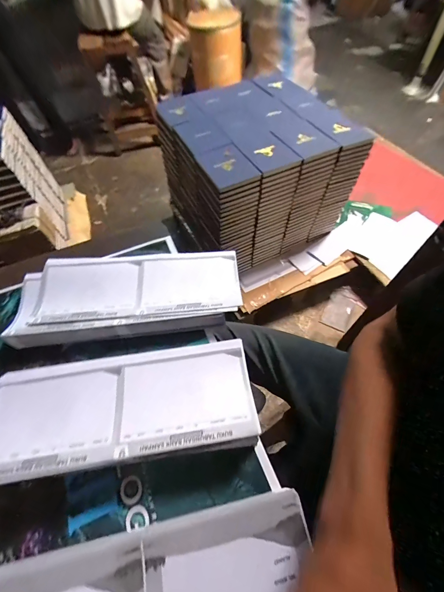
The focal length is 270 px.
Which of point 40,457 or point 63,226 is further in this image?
point 63,226

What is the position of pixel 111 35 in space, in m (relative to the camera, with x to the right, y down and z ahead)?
(-0.688, -1.619, 1.694)

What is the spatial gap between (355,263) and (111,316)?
3.838 ft

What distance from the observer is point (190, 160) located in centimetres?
100.2

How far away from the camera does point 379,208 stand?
1459 millimetres

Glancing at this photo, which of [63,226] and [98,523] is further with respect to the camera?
[63,226]

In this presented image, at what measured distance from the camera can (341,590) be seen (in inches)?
6.27

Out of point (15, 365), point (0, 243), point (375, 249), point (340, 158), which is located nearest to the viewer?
point (15, 365)

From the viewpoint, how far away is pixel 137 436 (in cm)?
29.6

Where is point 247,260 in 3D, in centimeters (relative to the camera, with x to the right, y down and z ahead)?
(11.1, -15.2, 118.1)

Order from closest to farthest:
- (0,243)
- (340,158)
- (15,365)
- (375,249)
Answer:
1. (15,365)
2. (340,158)
3. (0,243)
4. (375,249)

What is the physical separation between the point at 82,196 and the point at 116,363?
180.7 centimetres

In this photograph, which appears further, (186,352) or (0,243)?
(0,243)

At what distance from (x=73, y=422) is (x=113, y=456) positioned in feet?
0.215

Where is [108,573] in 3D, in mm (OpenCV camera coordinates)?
(-103, 251, 246)

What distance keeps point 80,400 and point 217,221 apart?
758 millimetres

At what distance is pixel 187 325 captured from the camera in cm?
39.4

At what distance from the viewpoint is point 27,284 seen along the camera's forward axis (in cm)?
43.1

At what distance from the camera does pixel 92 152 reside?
225.6cm

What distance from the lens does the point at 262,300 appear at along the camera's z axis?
1.156 m

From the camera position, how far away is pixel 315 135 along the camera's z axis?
3.342ft

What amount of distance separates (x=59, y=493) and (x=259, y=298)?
946mm

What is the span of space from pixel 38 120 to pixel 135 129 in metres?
0.792
